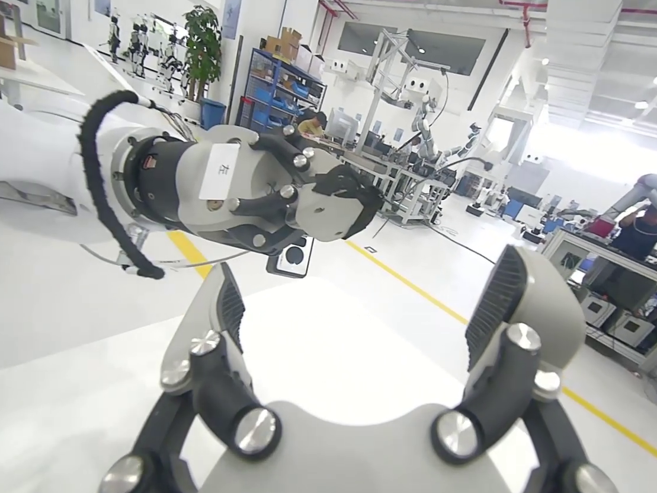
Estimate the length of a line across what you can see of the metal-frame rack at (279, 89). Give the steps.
Physical size ≈ 134.4 cm
Edges: (246, 86), (318, 109)
Apparent size = sqrt((318 - 246)^2 + (109 - 86)^2) = 76 px
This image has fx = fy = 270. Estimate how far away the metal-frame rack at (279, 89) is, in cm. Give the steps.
Depth = focal length * physical size / apparent size = 270 * 134.4 / 76 = 477.5 cm
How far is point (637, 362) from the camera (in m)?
2.407
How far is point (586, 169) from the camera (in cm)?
571.2
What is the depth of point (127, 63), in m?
5.623
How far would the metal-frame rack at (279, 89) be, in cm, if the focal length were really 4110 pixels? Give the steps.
Depth = focal length * physical size / apparent size = 4110 * 134.4 / 76 = 7268.2 cm
